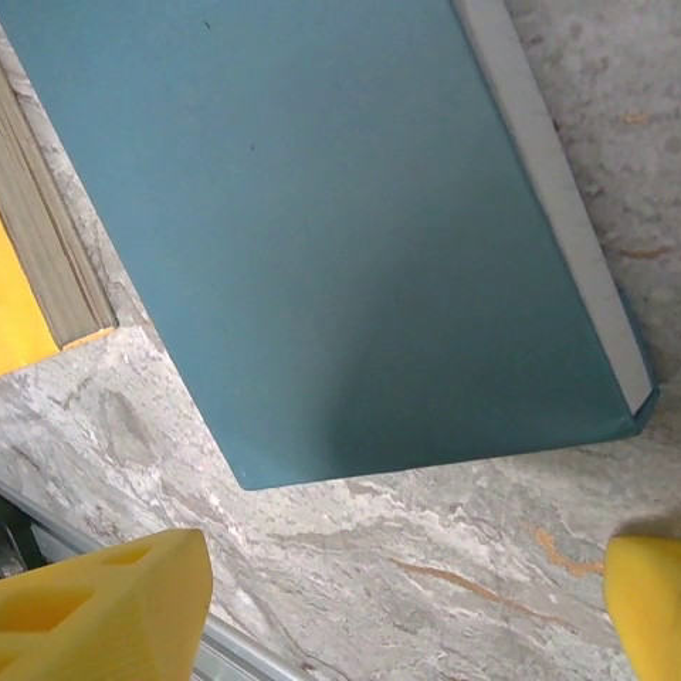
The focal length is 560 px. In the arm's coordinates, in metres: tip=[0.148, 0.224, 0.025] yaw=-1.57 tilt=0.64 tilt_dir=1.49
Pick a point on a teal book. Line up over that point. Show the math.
Teal book: pixel (334, 190)
Where the gripper would land: (463, 498)
Error right in the picture: about -0.014 m
Error up in the picture: about 0.058 m
Picture right, in the arm's axes = (cos(yaw), sin(yaw)) = (cos(-1.57), sin(-1.57)) = (0.001, -1.000)
Picture up, in the arm's axes = (-sin(yaw), cos(yaw)) = (1.000, 0.001)
Move = error right * picture right + error up * picture up = -0.014 * (0.001, -1.000) + 0.058 * (1.000, 0.001) = (0.058, 0.014) m
Target = tip + move = (0.148, 0.224) + (0.058, 0.014) = (0.206, 0.238) m
Distance to move = sqrt(0.058^2 + 0.014^2) = 0.060 m
Lined up before moving (within 0.02 m)? 0.060 >= 0.02, so no
